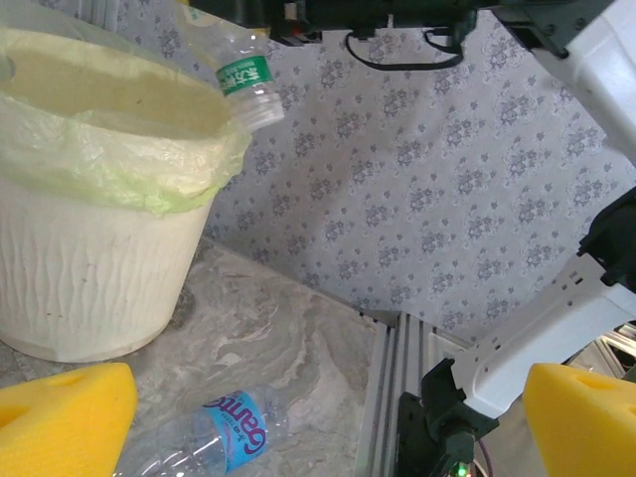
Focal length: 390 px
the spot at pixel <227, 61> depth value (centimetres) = 28.1
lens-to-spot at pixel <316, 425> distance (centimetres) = 50.1
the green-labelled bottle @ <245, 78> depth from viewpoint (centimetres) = 28.5
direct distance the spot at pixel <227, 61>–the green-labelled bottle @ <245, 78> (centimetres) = 1.7
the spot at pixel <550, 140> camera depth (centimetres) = 61.3
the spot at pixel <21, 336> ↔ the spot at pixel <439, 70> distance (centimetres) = 65.8
